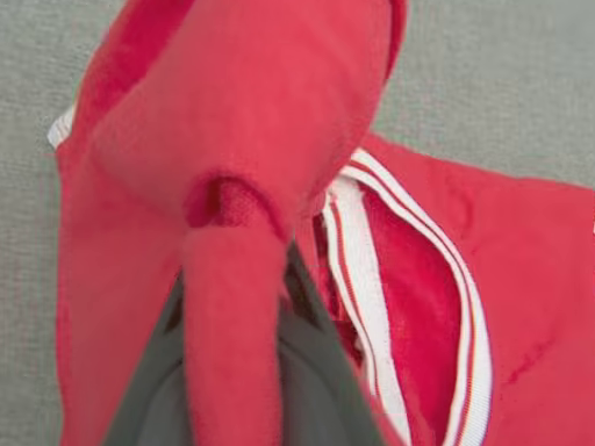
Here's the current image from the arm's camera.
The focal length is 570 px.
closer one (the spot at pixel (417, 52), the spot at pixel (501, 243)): The spot at pixel (501, 243)
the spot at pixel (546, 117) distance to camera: 33.6 centimeters
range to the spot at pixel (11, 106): 22.0 centimeters
